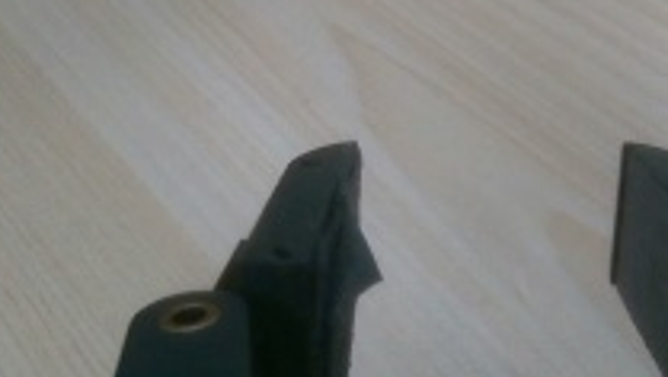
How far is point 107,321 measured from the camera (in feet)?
0.530

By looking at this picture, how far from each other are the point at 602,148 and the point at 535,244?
33 millimetres

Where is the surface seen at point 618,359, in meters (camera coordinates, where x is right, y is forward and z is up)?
(0.060, 0.140, -0.036)

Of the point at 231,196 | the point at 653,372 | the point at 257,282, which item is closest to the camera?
the point at 257,282

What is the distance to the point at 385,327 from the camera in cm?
15.2

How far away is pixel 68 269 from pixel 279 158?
0.055 m

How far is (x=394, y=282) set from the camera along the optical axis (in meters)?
0.157

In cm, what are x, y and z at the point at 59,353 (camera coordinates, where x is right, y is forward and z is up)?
(-5.8, 15.9, -3.5)

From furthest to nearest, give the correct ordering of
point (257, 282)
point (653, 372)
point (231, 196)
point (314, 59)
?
point (314, 59) > point (231, 196) > point (653, 372) > point (257, 282)

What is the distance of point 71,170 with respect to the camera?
0.185 meters

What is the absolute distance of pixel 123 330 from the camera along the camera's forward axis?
160mm

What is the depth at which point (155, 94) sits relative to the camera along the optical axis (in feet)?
0.642

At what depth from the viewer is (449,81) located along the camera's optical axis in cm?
18.6

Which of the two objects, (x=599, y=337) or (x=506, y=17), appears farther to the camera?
(x=506, y=17)

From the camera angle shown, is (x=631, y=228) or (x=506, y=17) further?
(x=506, y=17)

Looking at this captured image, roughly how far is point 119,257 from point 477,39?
0.358ft

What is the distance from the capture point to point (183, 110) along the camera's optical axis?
19.1 cm

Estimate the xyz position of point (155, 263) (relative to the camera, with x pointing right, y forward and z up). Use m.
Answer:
(-0.040, 0.168, -0.017)

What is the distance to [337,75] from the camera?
0.191 m

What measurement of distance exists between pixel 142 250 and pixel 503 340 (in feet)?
0.280

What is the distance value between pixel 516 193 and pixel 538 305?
2.9 centimetres

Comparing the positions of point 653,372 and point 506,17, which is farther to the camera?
point 506,17

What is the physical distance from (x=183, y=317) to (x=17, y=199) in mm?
127
